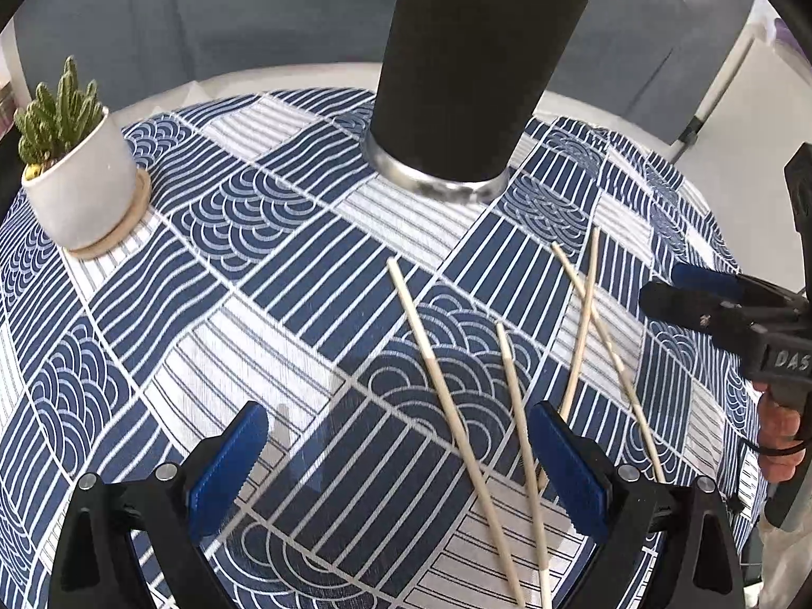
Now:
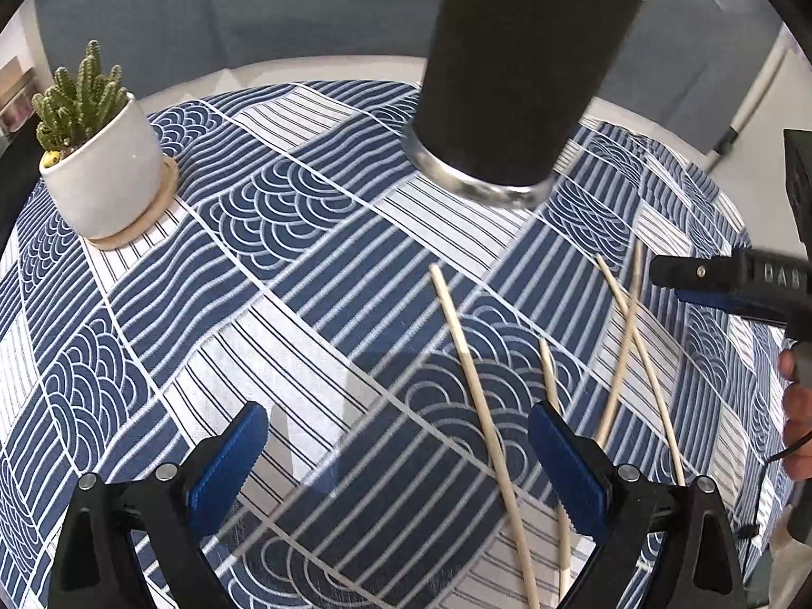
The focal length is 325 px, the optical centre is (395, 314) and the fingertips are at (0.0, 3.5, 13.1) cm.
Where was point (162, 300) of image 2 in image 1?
[139, 304]
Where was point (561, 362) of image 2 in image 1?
[519, 344]
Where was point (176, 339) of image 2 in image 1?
[153, 339]
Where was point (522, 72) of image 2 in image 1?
[468, 72]
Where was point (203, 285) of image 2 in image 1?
[176, 288]
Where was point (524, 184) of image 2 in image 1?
[479, 179]
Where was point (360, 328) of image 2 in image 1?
[324, 320]
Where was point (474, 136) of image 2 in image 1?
[427, 136]
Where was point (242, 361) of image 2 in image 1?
[215, 356]
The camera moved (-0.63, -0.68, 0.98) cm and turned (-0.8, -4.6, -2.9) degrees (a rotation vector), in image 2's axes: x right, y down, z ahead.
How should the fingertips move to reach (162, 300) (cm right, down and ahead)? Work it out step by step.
Match in image 1: (139, 304)
Lens distortion: too large to triangulate
Estimated depth ≈ 13.4 cm
Right of the camera ≈ -11.8 cm
Down from the camera ≈ -0.7 cm
From the fingertips = (right, down, depth) − fingertips = (-11.8, -0.7, 13.4) − (0.0, 3.5, 13.1) = (-11.8, -4.2, 0.3) cm
Is that point where the fingertips would close? no
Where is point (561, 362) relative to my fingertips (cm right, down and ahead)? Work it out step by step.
Match in image 1: (519, 344)
Lens distortion: too large to triangulate
Estimated depth ≈ 14.9 cm
Right of the camera ≈ 8.5 cm
Down from the camera ≈ 2.4 cm
From the fingertips = (right, down, depth) − fingertips = (8.5, 2.4, 14.9) − (0.0, 3.5, 13.1) = (8.5, -1.1, 1.8) cm
Is that point where the fingertips would close? no
